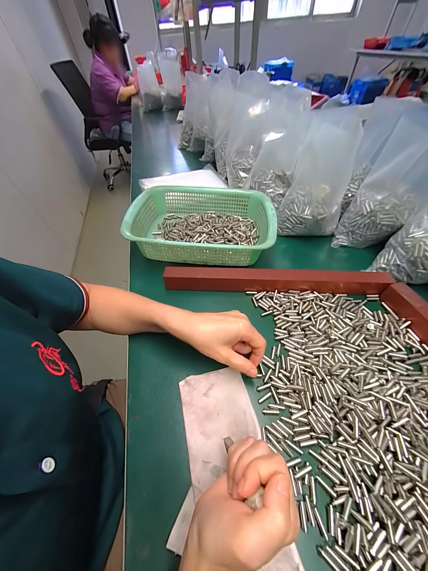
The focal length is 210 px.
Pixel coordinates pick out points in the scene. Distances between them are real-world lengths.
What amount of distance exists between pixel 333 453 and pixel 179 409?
0.186m

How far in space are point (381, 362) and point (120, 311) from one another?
0.383 meters

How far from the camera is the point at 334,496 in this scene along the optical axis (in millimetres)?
211

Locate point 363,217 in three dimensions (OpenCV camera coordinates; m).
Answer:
(0.300, -0.137, 0.418)

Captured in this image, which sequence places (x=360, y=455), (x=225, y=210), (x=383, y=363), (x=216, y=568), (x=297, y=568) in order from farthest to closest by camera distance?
1. (x=225, y=210)
2. (x=383, y=363)
3. (x=360, y=455)
4. (x=297, y=568)
5. (x=216, y=568)

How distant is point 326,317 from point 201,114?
2.738ft

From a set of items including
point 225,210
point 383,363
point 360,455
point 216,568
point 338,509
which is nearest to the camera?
point 216,568

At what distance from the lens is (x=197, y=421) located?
258mm

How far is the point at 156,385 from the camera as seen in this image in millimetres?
289

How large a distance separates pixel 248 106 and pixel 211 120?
22.5 centimetres

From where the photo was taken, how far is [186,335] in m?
0.260

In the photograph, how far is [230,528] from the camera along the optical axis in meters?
0.138

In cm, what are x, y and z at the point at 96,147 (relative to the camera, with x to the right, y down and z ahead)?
(-113.4, -132.7, 199.5)

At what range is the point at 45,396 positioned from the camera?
0.182 metres

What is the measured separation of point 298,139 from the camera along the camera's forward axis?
418 mm

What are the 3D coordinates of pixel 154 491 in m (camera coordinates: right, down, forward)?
(-0.063, 0.218, 0.220)

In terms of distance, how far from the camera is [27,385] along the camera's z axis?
0.174 meters

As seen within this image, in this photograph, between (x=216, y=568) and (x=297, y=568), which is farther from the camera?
(x=297, y=568)

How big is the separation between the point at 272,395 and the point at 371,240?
0.391 metres

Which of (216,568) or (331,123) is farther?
(331,123)

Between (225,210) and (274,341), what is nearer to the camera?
(274,341)

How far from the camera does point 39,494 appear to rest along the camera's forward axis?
14.6 cm

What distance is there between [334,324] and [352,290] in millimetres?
99
